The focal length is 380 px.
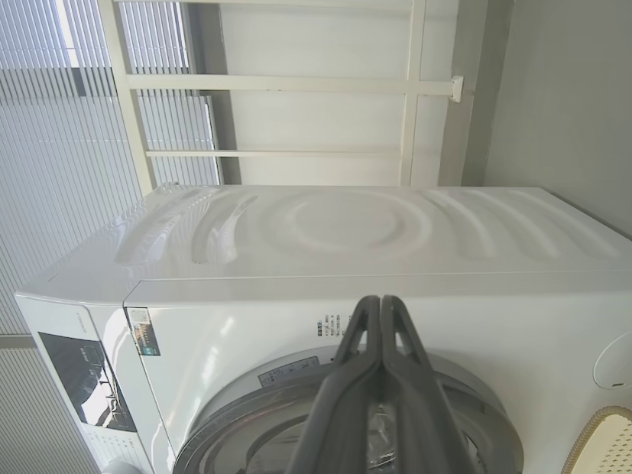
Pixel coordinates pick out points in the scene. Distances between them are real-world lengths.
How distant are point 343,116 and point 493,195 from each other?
0.592 m

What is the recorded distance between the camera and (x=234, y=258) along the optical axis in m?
0.481

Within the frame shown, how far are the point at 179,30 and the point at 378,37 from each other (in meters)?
0.531

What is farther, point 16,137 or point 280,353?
point 16,137

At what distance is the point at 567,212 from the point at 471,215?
0.556ft

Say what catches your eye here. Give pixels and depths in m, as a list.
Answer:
- white railing [286, 82]: 1.063 m

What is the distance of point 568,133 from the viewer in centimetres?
66.4

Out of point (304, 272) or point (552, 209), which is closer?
point (304, 272)

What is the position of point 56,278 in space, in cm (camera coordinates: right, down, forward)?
(-27.8, 4.5, 44.1)

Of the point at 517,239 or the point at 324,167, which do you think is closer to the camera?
the point at 517,239

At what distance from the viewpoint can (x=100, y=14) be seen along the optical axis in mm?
954

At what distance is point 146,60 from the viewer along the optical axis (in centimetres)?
108.1

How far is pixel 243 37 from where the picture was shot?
1071 mm

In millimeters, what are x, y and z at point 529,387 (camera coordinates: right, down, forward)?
(262, 186, 428)

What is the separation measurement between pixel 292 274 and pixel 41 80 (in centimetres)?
110.9

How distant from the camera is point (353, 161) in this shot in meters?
1.175

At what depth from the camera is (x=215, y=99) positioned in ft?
3.672

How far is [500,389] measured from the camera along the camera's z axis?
1.418 feet
